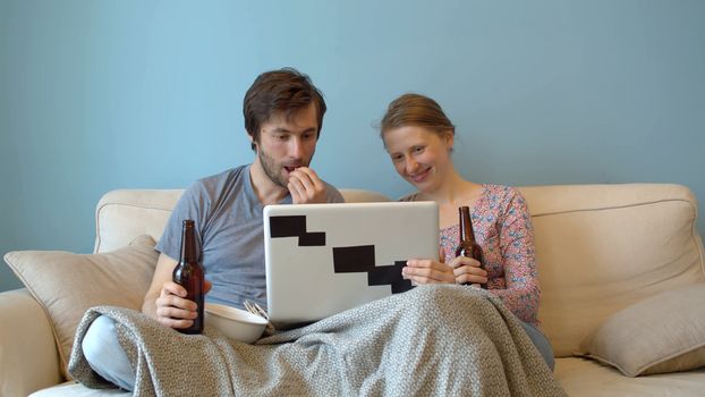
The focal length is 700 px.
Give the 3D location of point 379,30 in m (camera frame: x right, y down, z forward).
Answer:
(0.09, -0.54, 2.25)

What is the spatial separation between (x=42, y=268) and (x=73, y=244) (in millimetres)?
667

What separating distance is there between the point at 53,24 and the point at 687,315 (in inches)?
80.6

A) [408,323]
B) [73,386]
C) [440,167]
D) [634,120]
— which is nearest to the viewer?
[408,323]

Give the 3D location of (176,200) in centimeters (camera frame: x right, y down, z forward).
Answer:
(-51, 0, 204)

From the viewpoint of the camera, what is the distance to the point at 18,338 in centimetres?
148

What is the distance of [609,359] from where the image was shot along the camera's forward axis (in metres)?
1.66

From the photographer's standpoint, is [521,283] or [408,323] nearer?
[408,323]

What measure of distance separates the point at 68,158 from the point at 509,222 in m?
1.44

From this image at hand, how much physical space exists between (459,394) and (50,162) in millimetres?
1714

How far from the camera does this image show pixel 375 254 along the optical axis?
4.52ft

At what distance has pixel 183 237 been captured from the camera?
1.36m

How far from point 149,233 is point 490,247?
96 cm

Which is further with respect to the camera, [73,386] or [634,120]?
[634,120]

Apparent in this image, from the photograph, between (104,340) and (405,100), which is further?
(405,100)

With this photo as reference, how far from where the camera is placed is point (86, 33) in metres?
2.29

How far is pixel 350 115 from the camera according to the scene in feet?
7.41

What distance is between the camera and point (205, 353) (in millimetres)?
1285

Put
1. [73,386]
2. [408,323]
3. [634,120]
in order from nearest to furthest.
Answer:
[408,323]
[73,386]
[634,120]

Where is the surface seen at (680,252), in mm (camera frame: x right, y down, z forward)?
(880, 144, 1882)

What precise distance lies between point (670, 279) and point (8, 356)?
5.28 feet

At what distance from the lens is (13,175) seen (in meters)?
2.31

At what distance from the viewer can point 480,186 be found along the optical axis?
1913 mm
